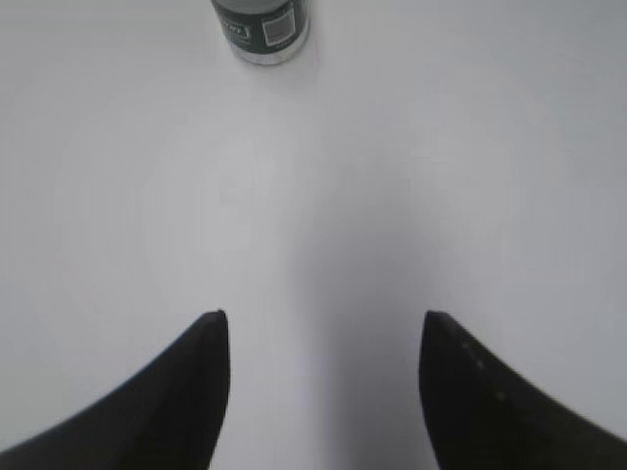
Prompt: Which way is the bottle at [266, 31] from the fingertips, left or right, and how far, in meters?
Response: 0.03 meters to the left.

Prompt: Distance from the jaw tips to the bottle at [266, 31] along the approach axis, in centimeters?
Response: Roughly 22 centimeters.

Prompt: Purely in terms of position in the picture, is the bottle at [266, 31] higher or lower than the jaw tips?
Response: Higher.

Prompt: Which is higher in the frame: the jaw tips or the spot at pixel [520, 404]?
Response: The jaw tips.

